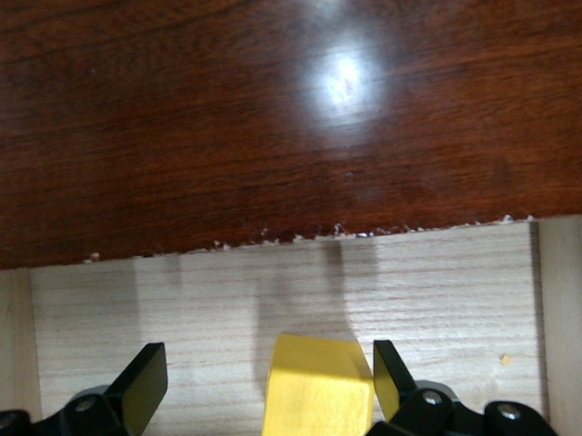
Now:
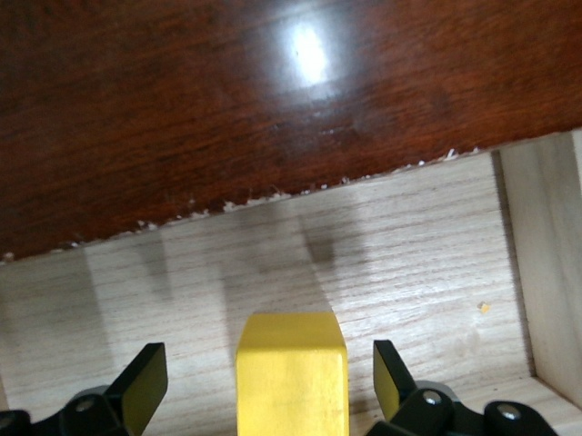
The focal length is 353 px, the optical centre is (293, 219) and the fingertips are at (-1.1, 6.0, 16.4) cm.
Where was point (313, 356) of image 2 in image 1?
[342, 384]
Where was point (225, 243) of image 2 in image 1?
[265, 263]
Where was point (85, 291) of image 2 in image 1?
[127, 289]
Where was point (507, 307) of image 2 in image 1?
[528, 362]
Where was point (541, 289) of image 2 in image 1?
[565, 349]
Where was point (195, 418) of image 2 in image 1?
[212, 426]
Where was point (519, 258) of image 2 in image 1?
[546, 316]
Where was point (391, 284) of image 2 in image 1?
[417, 324]
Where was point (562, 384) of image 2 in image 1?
out of view
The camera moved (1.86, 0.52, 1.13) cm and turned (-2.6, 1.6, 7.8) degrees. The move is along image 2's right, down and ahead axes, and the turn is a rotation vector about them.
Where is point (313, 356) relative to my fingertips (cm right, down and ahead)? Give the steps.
Match in image 1: (342, 384)
Lens distortion: small
Without the rotation = (342, 384) rotated by (2.6, -1.6, -7.8) degrees = (351, 357)
Parallax in x = 351 - 313 = 38 px
Pixels from centre = 351 - 293 = 58 px
Depth = (focal length * move right - pixels from centre * move ahead) / parallax = (353 * 1.86 - 58 * 1.13) / 38 = (656.58 - 65.54) / 38 = 591.04 / 38 = 15.6 cm
Right of the camera = (x - centre x) * depth / focal length = (313 - 293) * 15.6 / 353 = 0.9 cm
Down from the camera = (y - centre y) * depth / focal length = (356 - 219) * 15.6 / 353 = 6.1 cm
Offset = (right, down, depth) - fingertips = (0.9, 6.1, 15.6) - (-1.1, 6.0, 16.4) = (2.0, 0.1, -0.8) cm
Between the fingers? yes
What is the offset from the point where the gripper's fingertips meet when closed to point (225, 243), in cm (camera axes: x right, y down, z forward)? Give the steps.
Match in image 1: (265, 263)
Lens distortion: small
Without the rotation = (265, 263) rotated by (2.6, -1.6, -7.8) degrees = (260, 251)
Parallax in x = 260 - 225 = 35 px
Pixels from centre = 260 - 293 = -33 px
Depth = (focal length * move right - pixels from centre * move ahead) / parallax = (353 * 1.86 - (-33) * 1.13) / 35 = (656.58 - (-37.29)) / 35 = 693.87 / 35 = 19.8 cm
Right of the camera = (x - centre x) * depth / focal length = (225 - 293) * 19.8 / 353 = -3.8 cm
Down from the camera = (y - centre y) * depth / focal length = (243 - 219) * 19.8 / 353 = 1.3 cm
Offset = (right, down, depth) - fingertips = (-3.8, 1.3, 19.8) - (-1.1, 6.0, 16.4) = (-2.7, -4.7, 3.4) cm
Between the fingers? no
